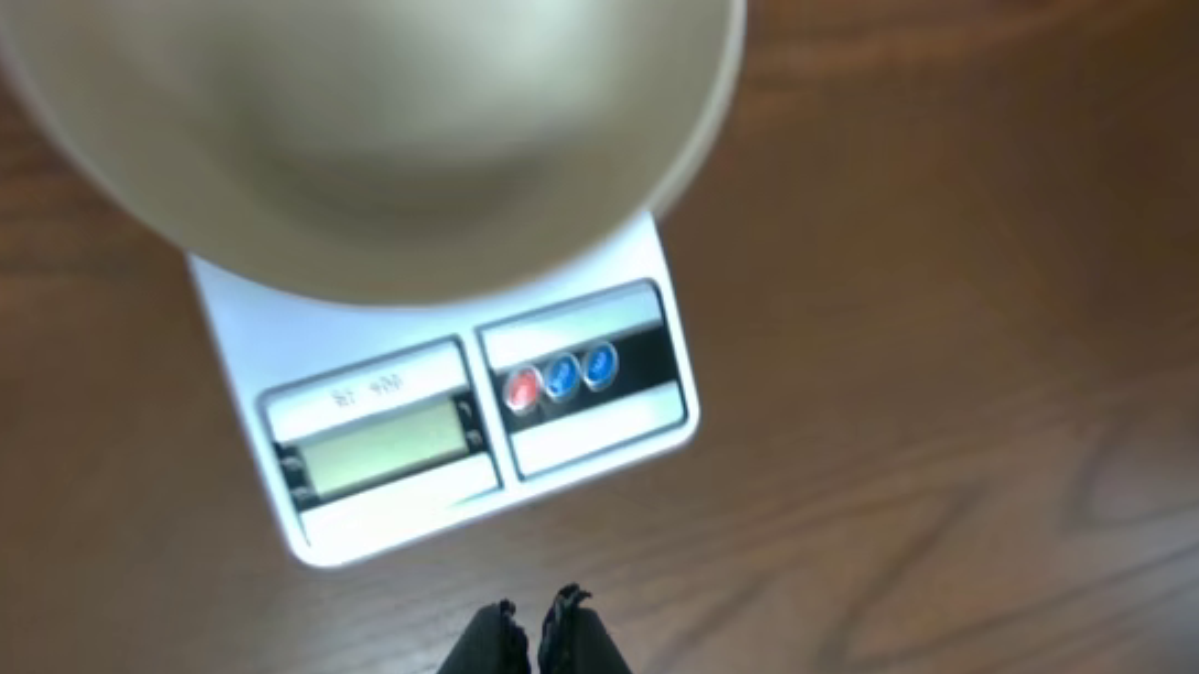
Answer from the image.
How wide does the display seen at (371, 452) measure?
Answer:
20 mm.
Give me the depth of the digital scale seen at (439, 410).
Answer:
240 mm.
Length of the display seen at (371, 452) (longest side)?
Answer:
52 mm.
